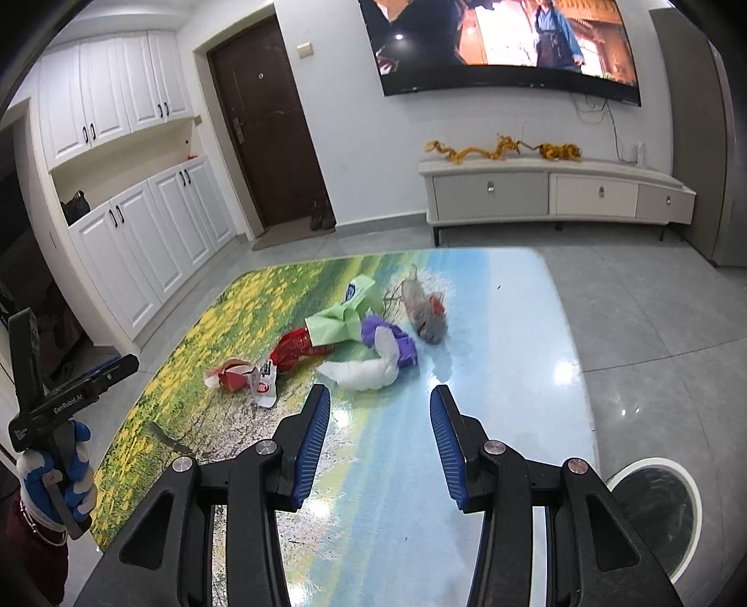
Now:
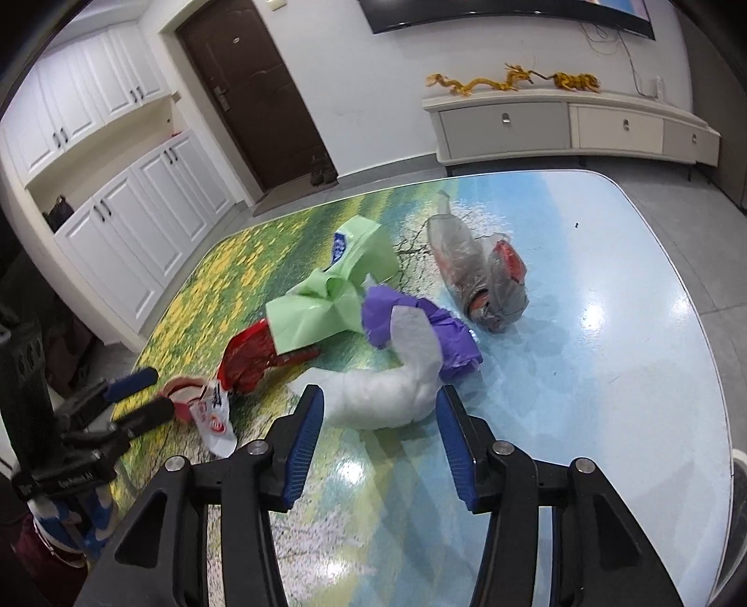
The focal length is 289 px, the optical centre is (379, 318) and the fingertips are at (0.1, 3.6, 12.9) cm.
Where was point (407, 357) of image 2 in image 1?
[382, 352]
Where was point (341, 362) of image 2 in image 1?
[345, 356]
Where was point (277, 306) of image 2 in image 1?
[311, 321]
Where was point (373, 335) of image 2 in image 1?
[365, 339]
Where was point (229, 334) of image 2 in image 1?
[267, 339]
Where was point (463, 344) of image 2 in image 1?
[409, 349]
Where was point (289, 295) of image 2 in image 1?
[317, 316]
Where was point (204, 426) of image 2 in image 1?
[252, 389]
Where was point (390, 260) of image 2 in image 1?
[378, 303]
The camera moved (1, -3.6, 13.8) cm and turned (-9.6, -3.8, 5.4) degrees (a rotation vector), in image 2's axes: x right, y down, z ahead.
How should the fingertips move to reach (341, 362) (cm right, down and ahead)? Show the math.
In image 1: (345, 356)
Lens distortion: small
With the camera's turn undone = (345, 356) rotated by (9.6, 3.8, -5.4) degrees = (366, 309)
Shift in y = 309 - 362 = -53 px
Pixels from centre = 309 - 318 = -9 px
Depth = (focal length * move down - pixels from centre * move ahead) / shift = (289 * (-3.6) - (-9) * 13.8) / (-53) = (-1040.4 - (-124.2)) / (-53) = -916.2 / (-53) = 17.3 cm
Right of the camera = (x - centre x) * depth / focal length = (341 - 379) * 17.3 / 289 = -2.3 cm
Down from the camera = (y - centre y) * depth / focal length = (362 - 318) * 17.3 / 289 = 2.6 cm
Offset = (right, down, depth) - fingertips = (-2.3, 2.6, 17.3) - (0.1, 3.6, 12.9) = (-2.4, -1.0, 4.4) cm
Is that point where the fingertips would close? no
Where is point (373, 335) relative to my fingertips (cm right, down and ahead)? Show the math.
In image 1: (365, 339)
Lens distortion: small
With the camera's turn undone = (365, 339) rotated by (9.6, 3.8, -5.4) degrees = (384, 291)
Shift in y = 291 - 335 = -44 px
Pixels from centre = 291 - 318 = -27 px
Depth = (focal length * move down - pixels from centre * move ahead) / shift = (289 * (-3.6) - (-27) * 13.8) / (-44) = (-1040.4 - (-372.6)) / (-44) = -667.8 / (-44) = 15.2 cm
Right of the camera = (x - centre x) * depth / focal length = (373 - 379) * 15.2 / 289 = -0.3 cm
Down from the camera = (y - centre y) * depth / focal length = (335 - 318) * 15.2 / 289 = 0.9 cm
Offset = (right, down, depth) - fingertips = (-0.3, 0.9, 15.2) - (0.1, 3.6, 12.9) = (-0.4, -2.7, 2.3) cm
Is that point where the fingertips would close? no
